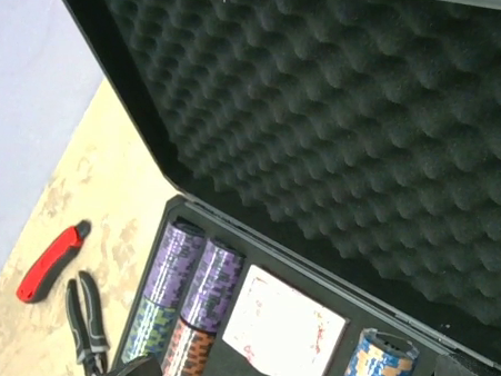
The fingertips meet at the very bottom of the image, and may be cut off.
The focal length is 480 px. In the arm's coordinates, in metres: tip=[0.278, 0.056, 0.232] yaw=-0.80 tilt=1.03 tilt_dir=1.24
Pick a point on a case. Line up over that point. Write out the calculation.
Case: at (399, 124)
Spot straight below the gripper: (470, 340)
Gap right in the picture ≈ 0.004 m
Gap up in the picture ≈ 0.098 m
Picture right, in the arm's axes = (cos(yaw), sin(yaw)) = (cos(-0.80), sin(-0.80)) = (0.697, -0.717)
Picture up, in the arm's axes = (-sin(yaw), cos(yaw)) = (0.717, 0.697)
Move = gap right × picture right + gap up × picture up = 0.004 × (0.697, -0.717) + 0.098 × (0.717, 0.697) = (0.073, 0.065) m
Goal = tip + move = (0.278, 0.056) + (0.073, 0.065) = (0.351, 0.121) m
Distance to move = √(0.073² + 0.065²) = 0.098 m
Lined up already (within 0.02 m)? 0.098 ≥ 0.02, so no
